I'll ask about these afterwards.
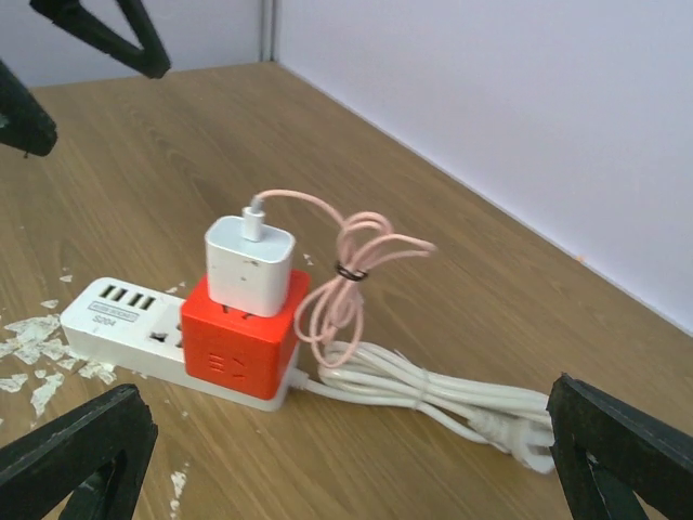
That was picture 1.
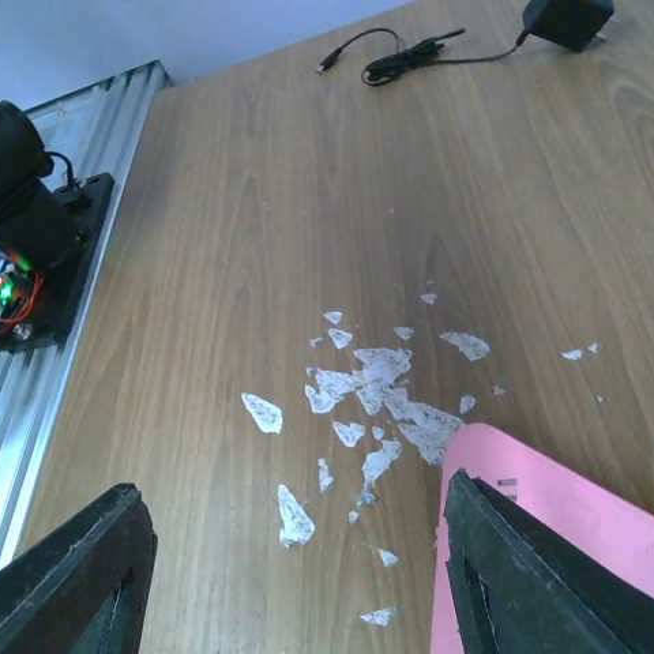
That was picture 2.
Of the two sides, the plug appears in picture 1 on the left.
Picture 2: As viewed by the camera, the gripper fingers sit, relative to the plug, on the left.
